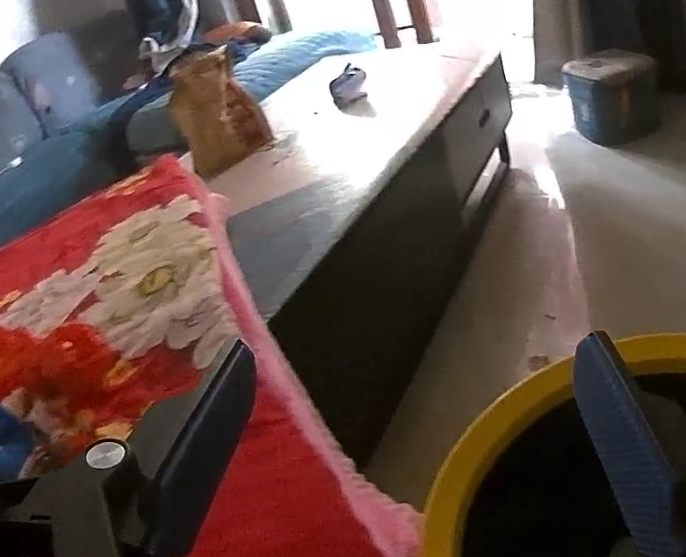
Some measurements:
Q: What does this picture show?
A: A gripper's two dark jaws are in a bright room with a flowery cloth, a long low table holding a paper bag, a round rim in the foreground, and a container on the floor.
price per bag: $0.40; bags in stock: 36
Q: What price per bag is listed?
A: The listed price is $0.40 per bag.
Q: Tell me: the point at x=48, y=350 or the long dark low table @ x=374, y=220, which is nearer the camera?
A: point at x=48, y=350
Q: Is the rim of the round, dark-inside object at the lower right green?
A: No, it's yellow.
Q: Depth reading at the brown bag @ x=220, y=110, in cm?
A: 110.8
